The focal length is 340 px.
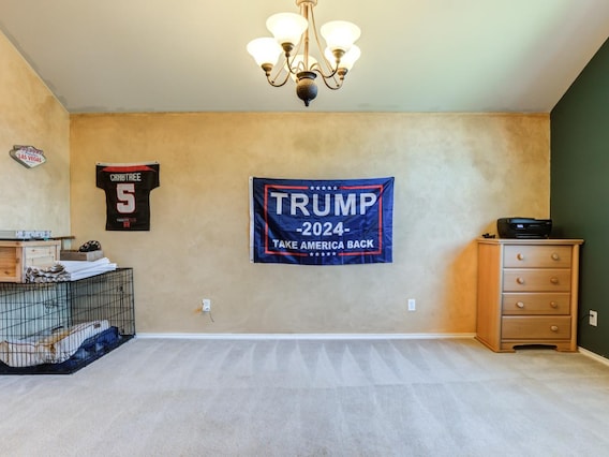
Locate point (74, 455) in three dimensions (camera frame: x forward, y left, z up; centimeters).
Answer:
(169, 116, -114)

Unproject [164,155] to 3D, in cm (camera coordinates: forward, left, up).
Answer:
(344, 143, 75)

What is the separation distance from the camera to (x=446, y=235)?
137 inches

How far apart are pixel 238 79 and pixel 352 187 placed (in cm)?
146

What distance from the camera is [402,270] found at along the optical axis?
348 centimetres

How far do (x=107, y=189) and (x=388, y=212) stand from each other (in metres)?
2.86

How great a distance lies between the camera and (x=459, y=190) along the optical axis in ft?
11.4

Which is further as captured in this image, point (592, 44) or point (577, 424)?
point (592, 44)

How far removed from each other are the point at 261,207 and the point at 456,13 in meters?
2.26

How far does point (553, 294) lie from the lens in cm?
312

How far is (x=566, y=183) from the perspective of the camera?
328 centimetres

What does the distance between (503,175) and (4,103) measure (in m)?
4.53

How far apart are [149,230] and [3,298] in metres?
1.25

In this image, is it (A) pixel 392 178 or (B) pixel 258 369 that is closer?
(B) pixel 258 369

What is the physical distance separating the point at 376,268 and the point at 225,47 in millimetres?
2441

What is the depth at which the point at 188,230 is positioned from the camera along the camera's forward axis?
11.4 ft

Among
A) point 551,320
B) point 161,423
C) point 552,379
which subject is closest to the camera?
point 161,423

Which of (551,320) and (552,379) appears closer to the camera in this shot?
(552,379)

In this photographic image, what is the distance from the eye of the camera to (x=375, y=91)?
3.19m

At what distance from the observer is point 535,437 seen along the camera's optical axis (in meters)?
1.87

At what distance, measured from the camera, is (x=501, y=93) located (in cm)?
322

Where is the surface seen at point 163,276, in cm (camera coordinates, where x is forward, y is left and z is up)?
(347, 145, -49)

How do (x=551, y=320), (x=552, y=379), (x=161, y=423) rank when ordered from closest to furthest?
(x=161, y=423) → (x=552, y=379) → (x=551, y=320)
